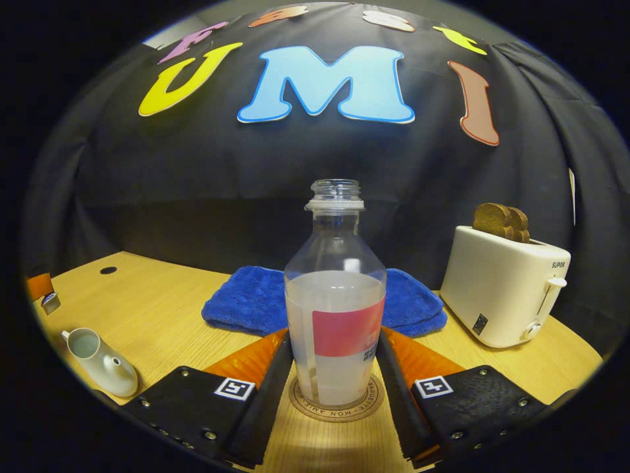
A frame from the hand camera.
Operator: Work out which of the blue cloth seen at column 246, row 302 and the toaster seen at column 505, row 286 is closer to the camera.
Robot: The toaster
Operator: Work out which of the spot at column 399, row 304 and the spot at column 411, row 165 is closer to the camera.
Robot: The spot at column 399, row 304
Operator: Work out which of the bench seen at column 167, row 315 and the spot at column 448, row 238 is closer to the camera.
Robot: The bench seen at column 167, row 315
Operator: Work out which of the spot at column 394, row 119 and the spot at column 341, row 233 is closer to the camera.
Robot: The spot at column 341, row 233
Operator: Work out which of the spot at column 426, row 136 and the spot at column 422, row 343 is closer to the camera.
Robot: The spot at column 422, row 343
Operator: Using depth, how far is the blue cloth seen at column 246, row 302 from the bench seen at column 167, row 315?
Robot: 145 mm
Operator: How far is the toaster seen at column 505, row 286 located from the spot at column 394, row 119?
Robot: 377 mm
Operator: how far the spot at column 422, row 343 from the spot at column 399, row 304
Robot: 75 mm
